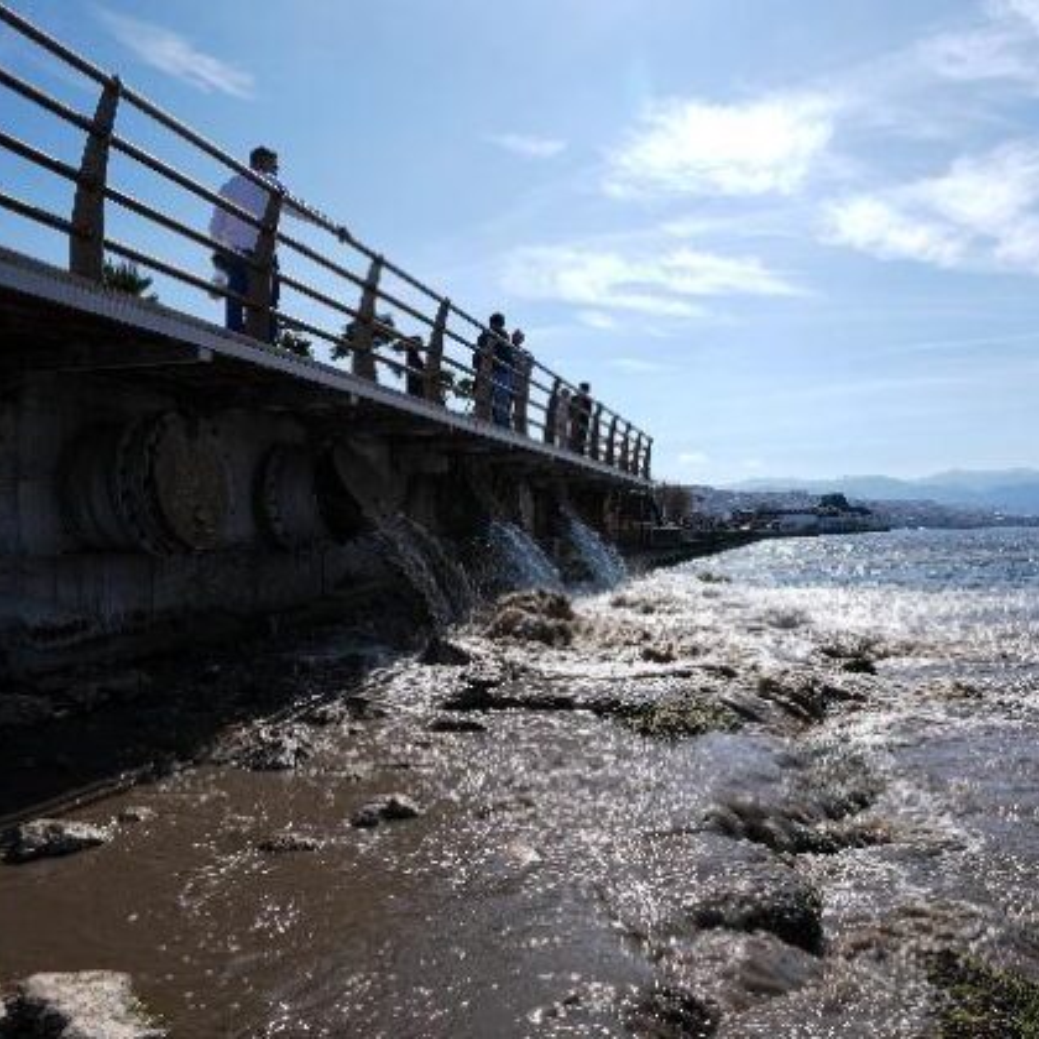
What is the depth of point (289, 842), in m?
4.703
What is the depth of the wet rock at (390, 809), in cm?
515.6
